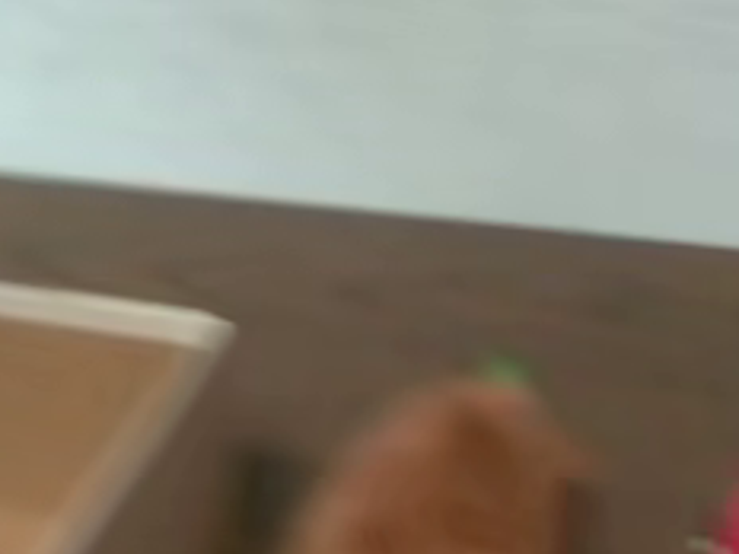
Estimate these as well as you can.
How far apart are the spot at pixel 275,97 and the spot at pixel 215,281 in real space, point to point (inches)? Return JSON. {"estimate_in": 5.1}
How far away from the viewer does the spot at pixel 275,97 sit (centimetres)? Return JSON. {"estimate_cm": 63.2}
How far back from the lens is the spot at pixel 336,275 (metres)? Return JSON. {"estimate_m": 0.582}
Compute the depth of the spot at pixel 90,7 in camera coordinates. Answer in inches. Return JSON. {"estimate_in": 24.8}
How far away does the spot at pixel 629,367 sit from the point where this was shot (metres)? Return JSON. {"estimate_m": 0.502}
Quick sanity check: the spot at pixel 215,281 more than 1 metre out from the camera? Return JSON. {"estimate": false}
